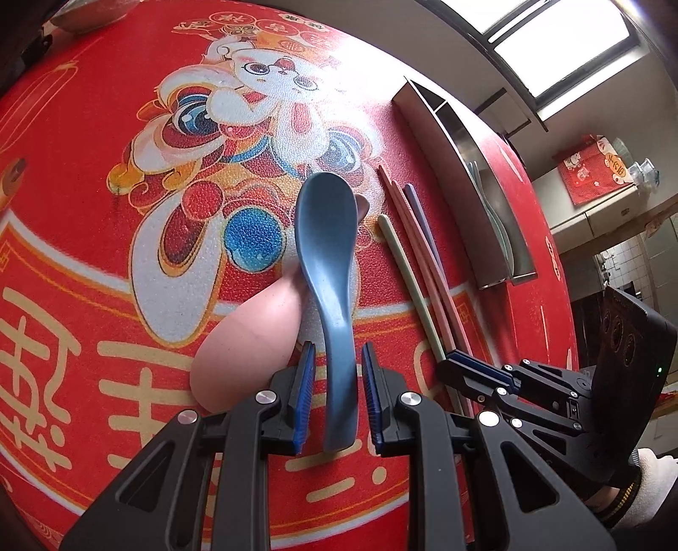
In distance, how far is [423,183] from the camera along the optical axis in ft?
0.766

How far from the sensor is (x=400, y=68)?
0.370m

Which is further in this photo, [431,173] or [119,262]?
[431,173]

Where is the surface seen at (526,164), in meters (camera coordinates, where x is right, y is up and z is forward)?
(1.457, 0.908, 1.467)

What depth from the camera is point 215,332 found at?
3.91 inches

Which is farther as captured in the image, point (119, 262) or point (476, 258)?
point (476, 258)

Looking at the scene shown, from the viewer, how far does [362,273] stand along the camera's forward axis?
161 millimetres

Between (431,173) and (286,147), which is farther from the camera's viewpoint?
(431,173)

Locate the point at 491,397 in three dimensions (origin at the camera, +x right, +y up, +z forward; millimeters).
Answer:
(94, -70, 127)

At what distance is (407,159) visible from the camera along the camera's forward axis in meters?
0.235

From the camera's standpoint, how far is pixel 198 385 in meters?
0.093

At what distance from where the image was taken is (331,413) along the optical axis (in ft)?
0.340

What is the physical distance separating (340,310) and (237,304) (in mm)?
50

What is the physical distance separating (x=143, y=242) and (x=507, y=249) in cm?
32.3

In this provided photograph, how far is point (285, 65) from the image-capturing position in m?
0.203

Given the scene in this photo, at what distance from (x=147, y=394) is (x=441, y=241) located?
23.5 cm

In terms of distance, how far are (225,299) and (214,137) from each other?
4.28 inches
